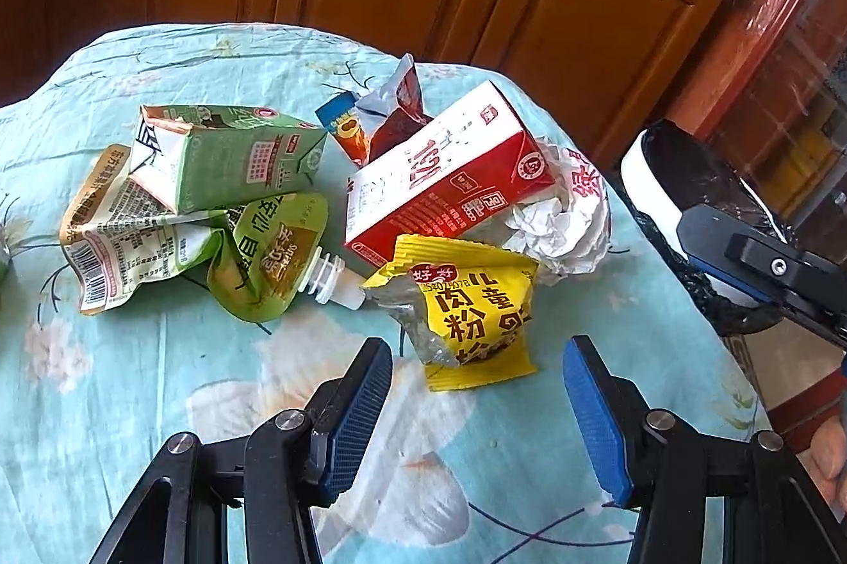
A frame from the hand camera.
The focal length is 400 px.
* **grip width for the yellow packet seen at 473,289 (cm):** 5
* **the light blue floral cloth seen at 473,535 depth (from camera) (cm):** 11
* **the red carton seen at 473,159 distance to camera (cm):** 14
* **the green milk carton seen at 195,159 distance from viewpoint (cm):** 11
